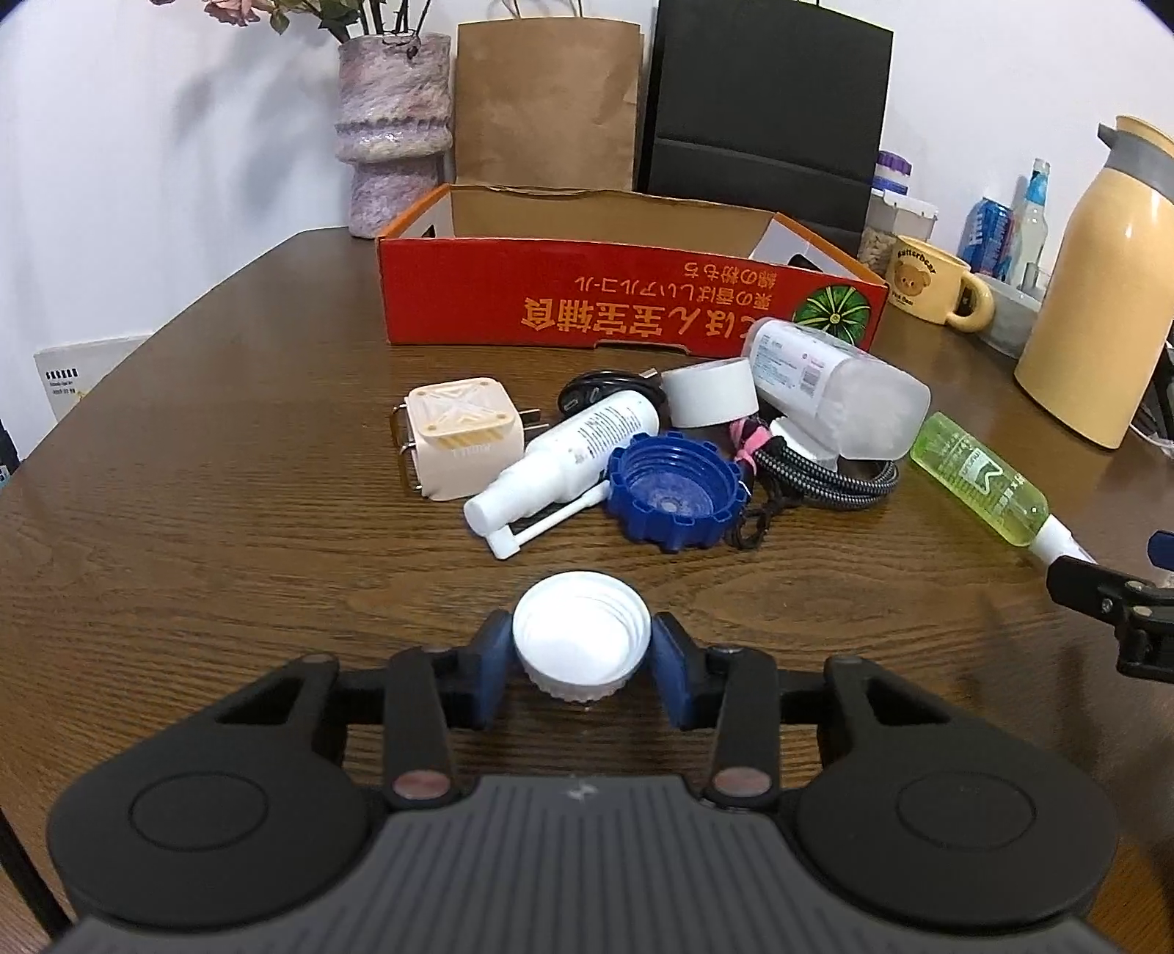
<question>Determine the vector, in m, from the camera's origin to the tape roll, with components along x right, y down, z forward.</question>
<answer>(0.060, -0.044, 0.241)</answer>
